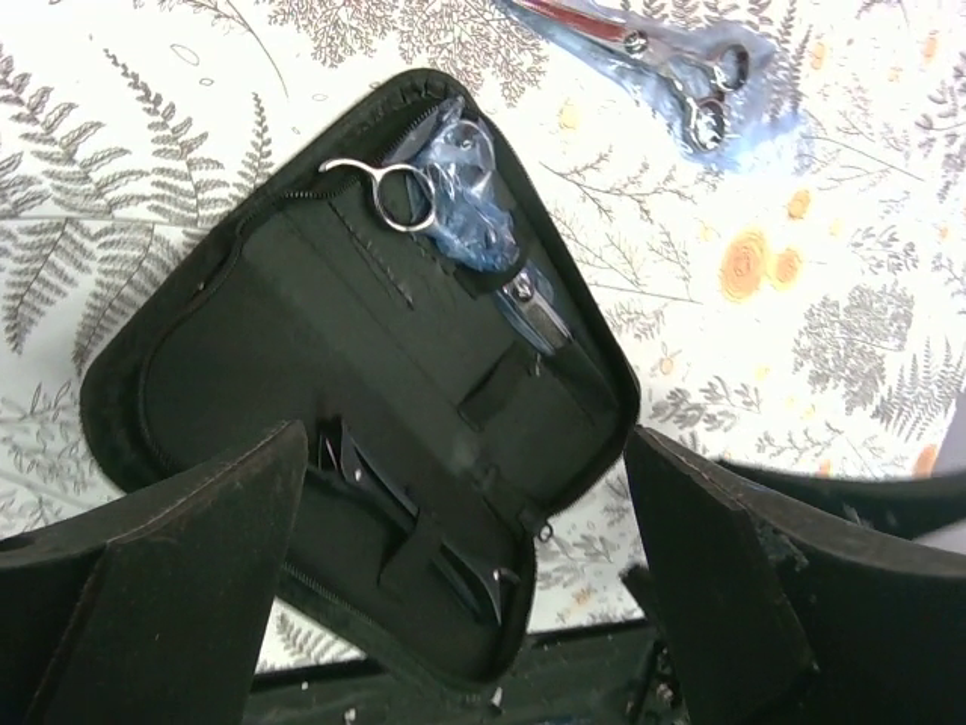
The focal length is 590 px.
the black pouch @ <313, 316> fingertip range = 104 mm
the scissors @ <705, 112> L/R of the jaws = Right
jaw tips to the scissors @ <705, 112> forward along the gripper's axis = 211 mm
